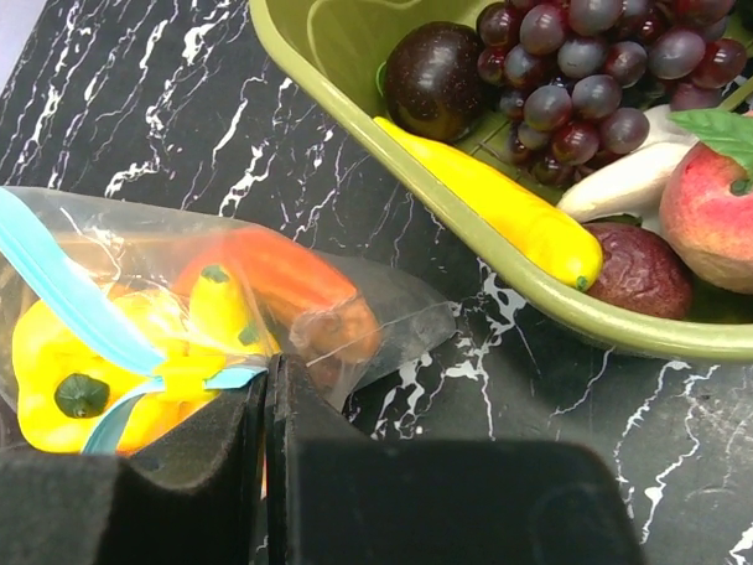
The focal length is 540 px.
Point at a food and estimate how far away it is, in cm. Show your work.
Pixel: (741, 207)
Opposite edges: (741, 115), (741, 291)
Span in pixels = 291 - 115 = 176 px
Actual span ≈ 6.5 cm
Distance from the camera = focal length × actual span / span in pixels = 540 × 6.5 / 176 = 19.9 cm
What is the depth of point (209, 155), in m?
0.45
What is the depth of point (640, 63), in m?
0.24
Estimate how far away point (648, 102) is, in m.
0.25
